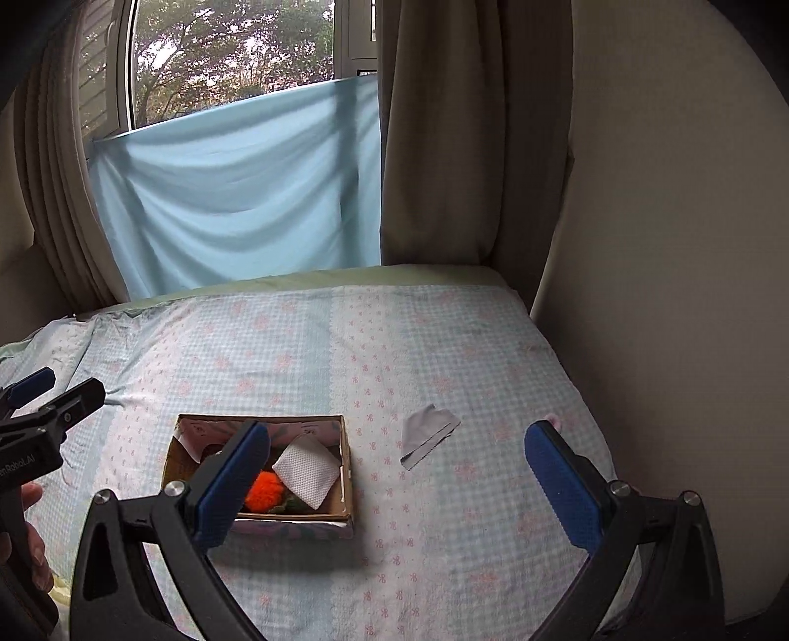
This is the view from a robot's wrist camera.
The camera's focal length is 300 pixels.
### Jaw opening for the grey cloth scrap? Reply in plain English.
The real-world width of the grey cloth scrap is close to 7.5 centimetres.

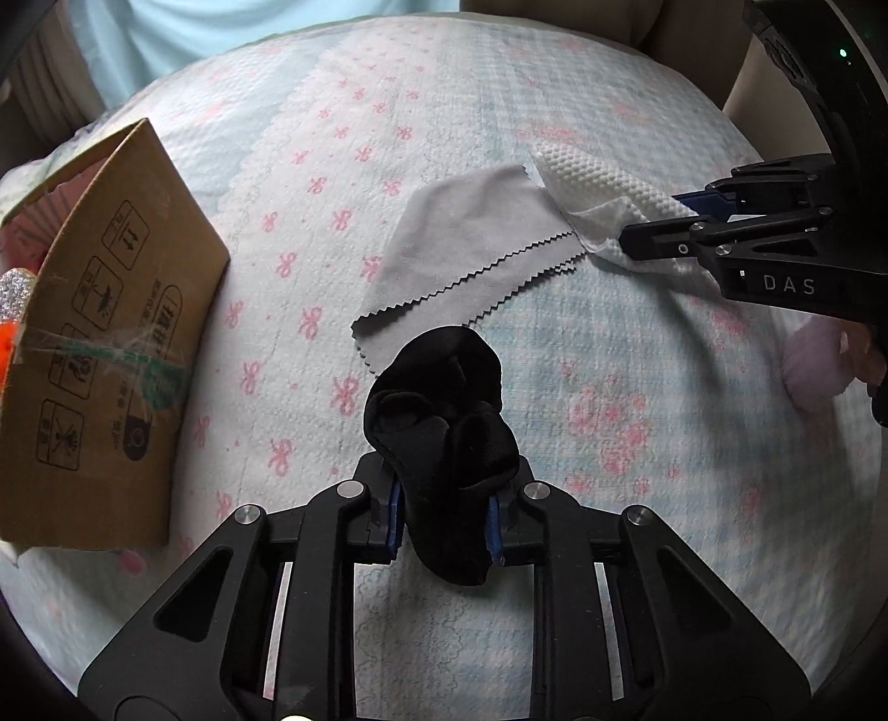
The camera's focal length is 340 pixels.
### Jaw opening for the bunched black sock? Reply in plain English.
The real-world width of the bunched black sock is close to 3.4 centimetres.

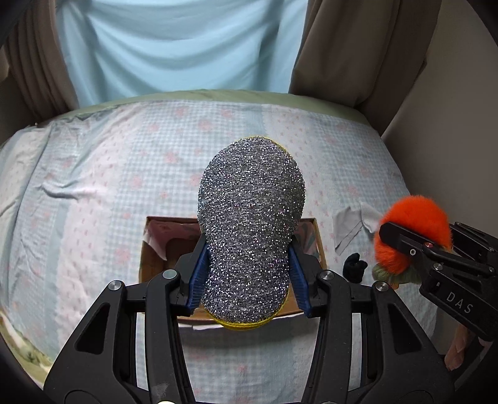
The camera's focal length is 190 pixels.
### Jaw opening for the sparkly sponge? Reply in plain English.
The real-world width of the sparkly sponge is close to 5.1 centimetres.

